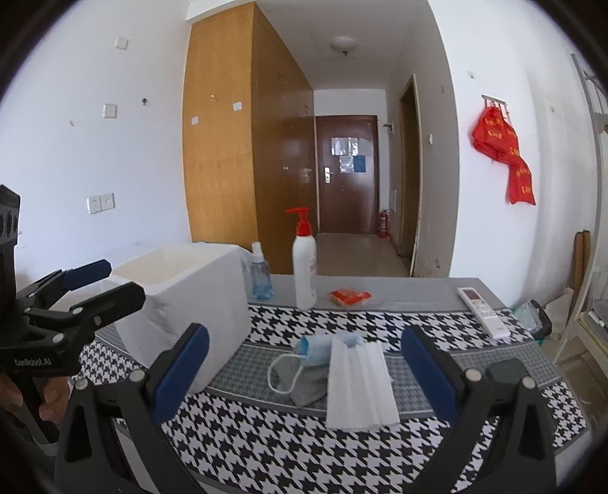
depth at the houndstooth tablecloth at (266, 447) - 189 mm
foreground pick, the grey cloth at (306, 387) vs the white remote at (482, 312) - the grey cloth
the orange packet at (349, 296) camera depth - 459 mm
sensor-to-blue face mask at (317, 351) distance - 267 mm
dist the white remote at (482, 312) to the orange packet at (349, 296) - 285 mm
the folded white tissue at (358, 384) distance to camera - 248 mm
